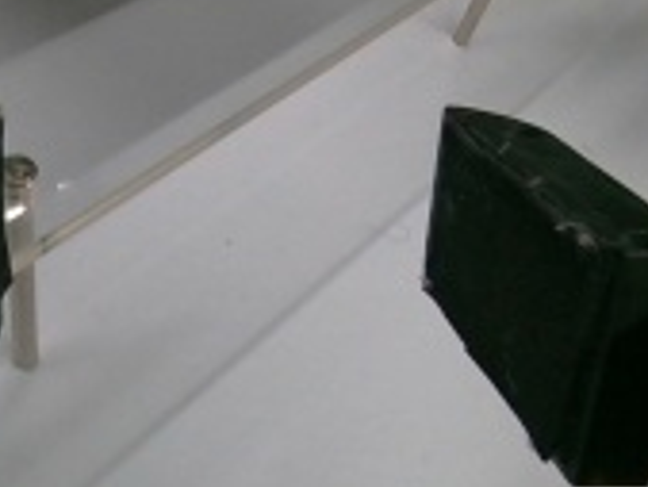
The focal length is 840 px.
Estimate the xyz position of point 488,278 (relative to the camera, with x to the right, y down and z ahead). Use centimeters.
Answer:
(1.7, 0.3, 9.5)

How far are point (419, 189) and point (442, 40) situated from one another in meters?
0.080

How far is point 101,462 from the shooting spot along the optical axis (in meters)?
0.195

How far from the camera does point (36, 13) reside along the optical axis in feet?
0.610

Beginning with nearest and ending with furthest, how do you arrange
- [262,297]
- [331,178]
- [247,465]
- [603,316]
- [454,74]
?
[603,316], [247,465], [262,297], [331,178], [454,74]

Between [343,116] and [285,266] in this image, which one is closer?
[285,266]

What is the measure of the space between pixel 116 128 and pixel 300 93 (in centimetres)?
12.4

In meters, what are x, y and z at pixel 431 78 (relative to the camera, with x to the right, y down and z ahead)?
(0.038, -0.061, 0.317)

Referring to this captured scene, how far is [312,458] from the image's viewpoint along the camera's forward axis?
21.8 cm

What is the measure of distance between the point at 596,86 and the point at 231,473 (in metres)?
0.228

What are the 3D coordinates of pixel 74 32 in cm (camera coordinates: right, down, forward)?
(-5.8, -4.9, 18.5)

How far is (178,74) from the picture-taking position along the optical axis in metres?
0.186

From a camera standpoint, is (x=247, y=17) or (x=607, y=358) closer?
(x=607, y=358)

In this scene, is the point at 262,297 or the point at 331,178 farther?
the point at 331,178

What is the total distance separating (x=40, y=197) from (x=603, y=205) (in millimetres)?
103

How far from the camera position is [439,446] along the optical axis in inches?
9.25

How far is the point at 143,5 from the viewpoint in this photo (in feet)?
0.647

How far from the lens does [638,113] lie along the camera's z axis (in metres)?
0.352

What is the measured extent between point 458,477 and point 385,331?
0.042 metres

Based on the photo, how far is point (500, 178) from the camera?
0.301 feet

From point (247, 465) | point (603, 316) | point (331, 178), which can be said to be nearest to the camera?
point (603, 316)

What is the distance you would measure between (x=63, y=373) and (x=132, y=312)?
26 mm

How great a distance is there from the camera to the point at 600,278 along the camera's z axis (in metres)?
0.079
